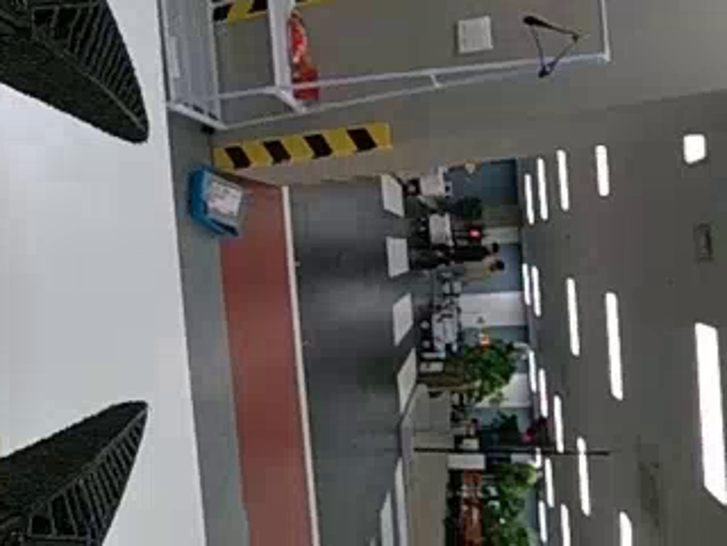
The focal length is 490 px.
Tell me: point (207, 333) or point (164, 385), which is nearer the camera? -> Point (164, 385)
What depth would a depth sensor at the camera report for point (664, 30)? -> 1.74 meters
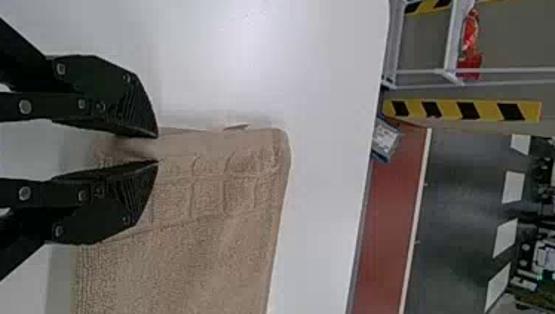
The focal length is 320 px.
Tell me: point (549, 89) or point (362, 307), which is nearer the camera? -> Point (549, 89)
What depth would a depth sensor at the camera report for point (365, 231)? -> 2.21 meters
